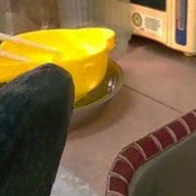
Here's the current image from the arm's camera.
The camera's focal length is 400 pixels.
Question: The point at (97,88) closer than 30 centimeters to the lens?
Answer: No

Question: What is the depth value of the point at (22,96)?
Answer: Approximately 8.1 centimeters

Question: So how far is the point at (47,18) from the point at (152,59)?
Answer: Approximately 14.5 centimeters

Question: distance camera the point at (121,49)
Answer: Approximately 51.7 centimeters

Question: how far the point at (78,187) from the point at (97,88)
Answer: Approximately 14.1 centimeters

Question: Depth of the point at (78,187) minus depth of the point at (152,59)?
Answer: Approximately -23.5 centimeters

